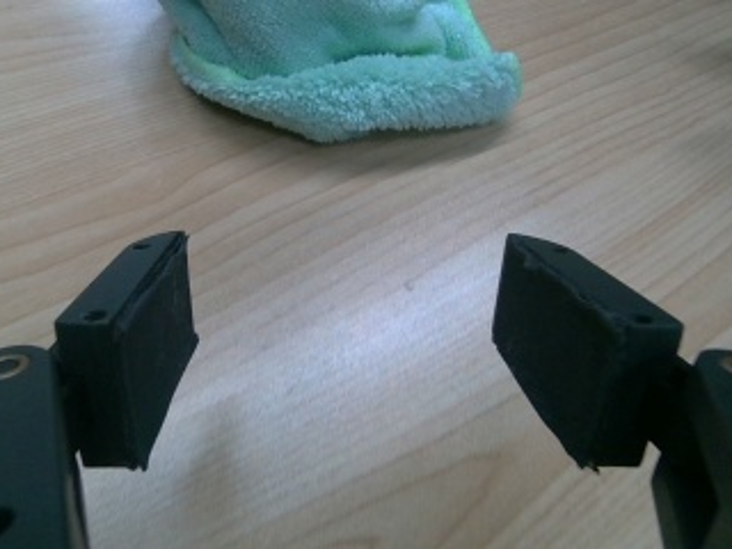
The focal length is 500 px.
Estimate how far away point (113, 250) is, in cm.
15.6
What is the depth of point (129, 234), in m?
0.159
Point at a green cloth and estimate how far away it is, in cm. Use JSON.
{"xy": [341, 69], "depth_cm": 16.4}
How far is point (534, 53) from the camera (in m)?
0.226
